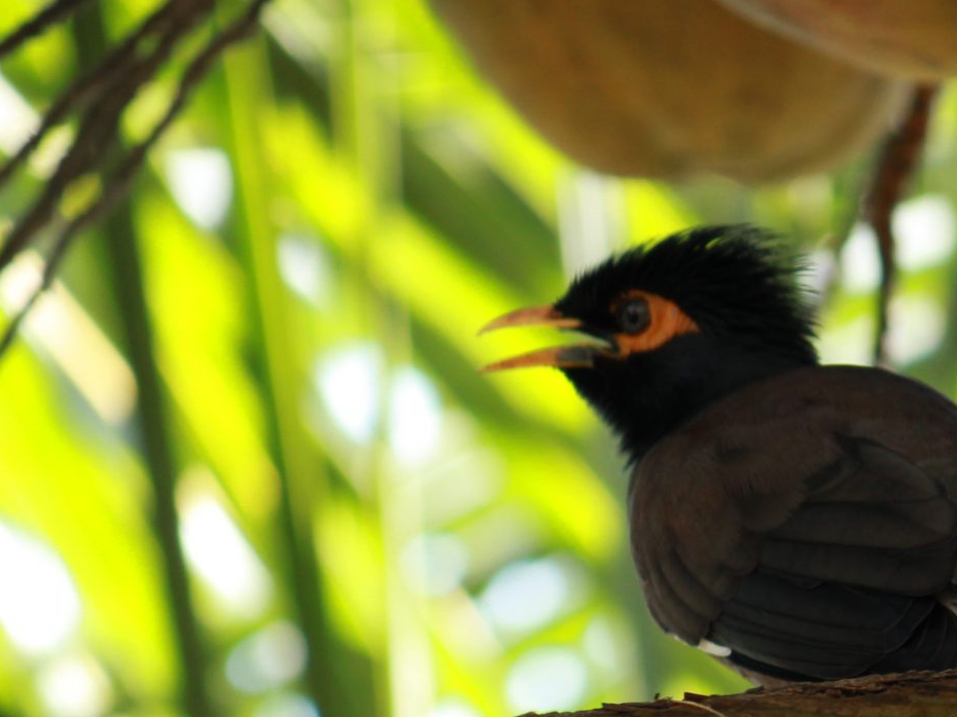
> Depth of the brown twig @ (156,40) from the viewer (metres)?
approximately 1.08m
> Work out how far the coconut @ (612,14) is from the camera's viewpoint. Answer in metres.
approximately 1.17m
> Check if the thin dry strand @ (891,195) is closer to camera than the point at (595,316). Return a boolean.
true
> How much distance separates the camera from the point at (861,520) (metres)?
approximately 1.32m
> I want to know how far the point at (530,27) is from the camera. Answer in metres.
approximately 1.18m
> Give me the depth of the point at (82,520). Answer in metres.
approximately 1.29m
